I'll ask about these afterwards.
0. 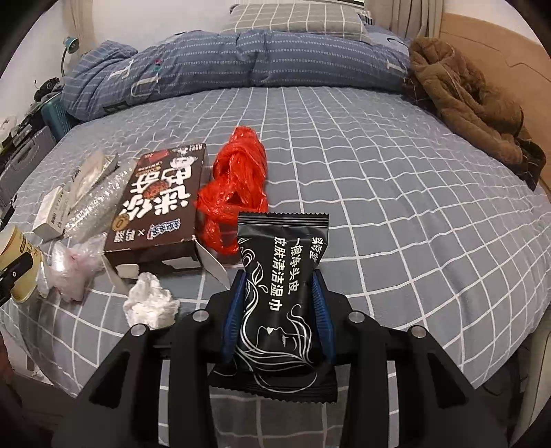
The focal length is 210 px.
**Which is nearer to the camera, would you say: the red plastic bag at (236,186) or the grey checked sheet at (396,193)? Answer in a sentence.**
It looks like the red plastic bag is nearer.

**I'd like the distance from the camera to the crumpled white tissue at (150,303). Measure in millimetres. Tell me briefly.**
Looks like 122 mm.

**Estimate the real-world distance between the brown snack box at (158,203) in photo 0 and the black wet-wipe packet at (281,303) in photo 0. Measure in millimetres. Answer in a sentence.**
It's about 139 mm.

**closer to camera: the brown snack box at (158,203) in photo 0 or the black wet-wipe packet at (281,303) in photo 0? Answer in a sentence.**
It looks like the black wet-wipe packet is nearer.

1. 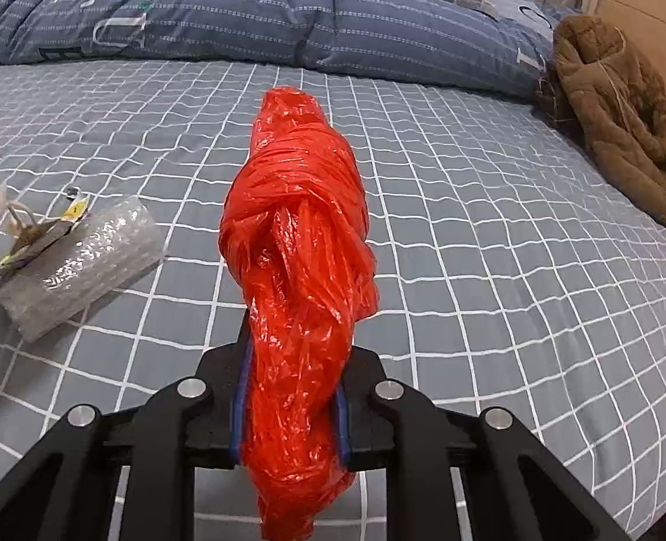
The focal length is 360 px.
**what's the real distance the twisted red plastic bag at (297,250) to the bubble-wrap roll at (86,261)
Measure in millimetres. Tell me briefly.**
200 mm

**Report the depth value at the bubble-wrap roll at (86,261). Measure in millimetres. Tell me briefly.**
Somewhere near 210 mm.

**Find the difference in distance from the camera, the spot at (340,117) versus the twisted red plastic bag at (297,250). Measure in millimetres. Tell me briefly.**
Estimated 432 mm.

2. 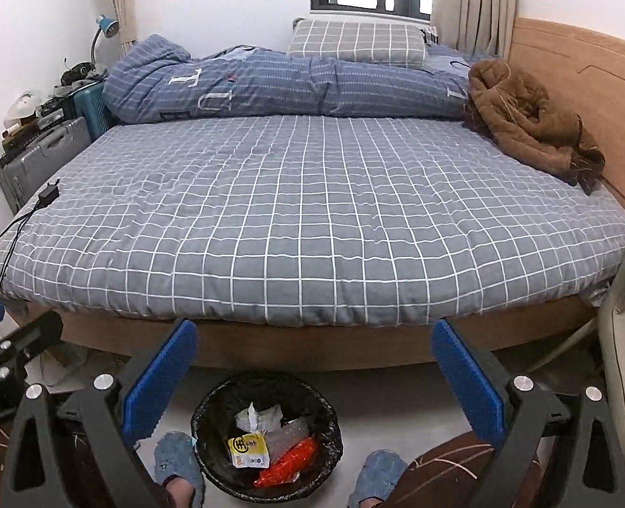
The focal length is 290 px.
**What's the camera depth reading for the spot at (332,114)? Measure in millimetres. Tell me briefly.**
Close to 1011 mm.

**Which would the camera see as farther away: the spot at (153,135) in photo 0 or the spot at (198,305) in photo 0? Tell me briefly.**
The spot at (153,135) in photo 0, I'd say.

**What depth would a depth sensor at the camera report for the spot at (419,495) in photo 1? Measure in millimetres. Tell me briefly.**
52 mm, roughly.

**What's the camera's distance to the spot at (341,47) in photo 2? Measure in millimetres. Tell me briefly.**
Somewhere near 1002 mm.

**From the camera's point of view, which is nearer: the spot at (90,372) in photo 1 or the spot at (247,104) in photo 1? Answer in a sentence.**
It's the spot at (90,372) in photo 1.

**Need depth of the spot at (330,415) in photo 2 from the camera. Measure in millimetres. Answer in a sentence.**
The camera is 483 mm from the spot at (330,415) in photo 2.

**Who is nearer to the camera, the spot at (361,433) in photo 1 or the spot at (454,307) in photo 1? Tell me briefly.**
the spot at (361,433) in photo 1

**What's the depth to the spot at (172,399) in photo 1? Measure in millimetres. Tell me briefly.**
Depth: 70 mm.

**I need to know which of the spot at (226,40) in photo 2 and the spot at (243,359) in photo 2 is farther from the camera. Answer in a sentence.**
The spot at (226,40) in photo 2 is more distant.

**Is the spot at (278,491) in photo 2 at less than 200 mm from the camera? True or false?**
False

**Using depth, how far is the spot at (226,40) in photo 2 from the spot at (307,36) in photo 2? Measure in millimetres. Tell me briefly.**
Approximately 460 mm.

